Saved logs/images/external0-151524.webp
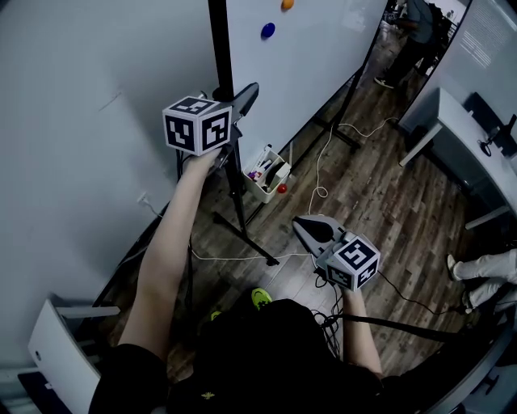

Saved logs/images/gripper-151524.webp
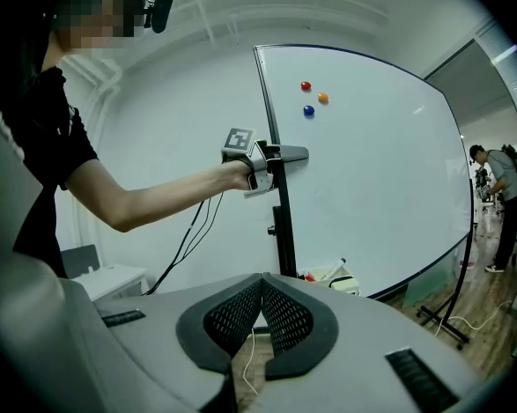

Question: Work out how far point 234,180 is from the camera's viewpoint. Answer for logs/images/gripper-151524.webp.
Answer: 26.4 cm.

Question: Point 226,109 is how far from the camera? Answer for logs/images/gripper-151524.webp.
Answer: 86.9 cm.

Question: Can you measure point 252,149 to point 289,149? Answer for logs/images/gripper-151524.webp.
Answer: 7.8 cm.

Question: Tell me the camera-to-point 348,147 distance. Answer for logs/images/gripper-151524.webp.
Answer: 28.6 cm.

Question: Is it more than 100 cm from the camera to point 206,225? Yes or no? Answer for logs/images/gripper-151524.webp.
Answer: No.

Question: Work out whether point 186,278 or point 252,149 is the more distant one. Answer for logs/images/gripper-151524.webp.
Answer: Point 186,278.

